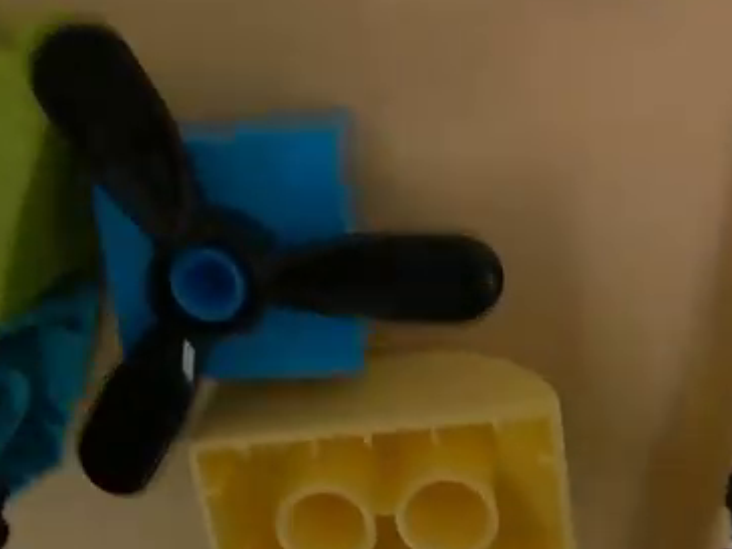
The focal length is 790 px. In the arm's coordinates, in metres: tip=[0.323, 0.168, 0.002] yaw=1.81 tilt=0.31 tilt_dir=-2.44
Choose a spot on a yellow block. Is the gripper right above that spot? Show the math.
Yellow block: pixel (389, 499)
Going straight down, the gripper lands at: (360, 449)
Offset right in the picture ≈ 0.005 m
Offset up in the picture ≈ -0.006 m
Picture right, in the arm's axes = (cos(yaw), sin(yaw)) = (cos(1.81), sin(1.81)) = (-0.237, 0.972)
Picture up, in the arm's axes = (-sin(yaw), cos(yaw)) = (-0.972, -0.237)
Move = offset right × picture right + offset up × picture up = 0.005 × (-0.237, 0.972) + (-0.006) × (-0.972, -0.237) = (0.005, 0.006) m
New position = tip + move = (0.323, 0.168) + (0.005, 0.006) = (0.328, 0.174) m
Distance to move = √(0.005² + 0.006²) = 0.008 m
Lined up (within 0.02 m)? 0.008 < 0.02, so yes
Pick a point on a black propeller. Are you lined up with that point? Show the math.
Black propeller: pixel (216, 282)
Going straight down, the gripper lands at: (360, 449)
Offset right in the picture ≈ -0.016 m
Offset up in the picture ≈ 0.023 m
Picture right, in the arm's axes = (cos(yaw), sin(yaw)) = (cos(1.81), sin(1.81)) = (-0.237, 0.972)
Picture up, in the arm's axes = (-sin(yaw), cos(yaw)) = (-0.972, -0.237)
Move = offset right × picture right + offset up × picture up = -0.016 × (-0.237, 0.972) + 0.023 × (-0.972, -0.237) = (-0.019, -0.021) m
New position = tip + move = (0.323, 0.168) + (-0.019, -0.021) = (0.304, 0.147) m
Distance to move = √((-0.019)² + (-0.021)²) = 0.028 m
Lined up (within 0.02 m)? 0.028 ≥ 0.02, so no
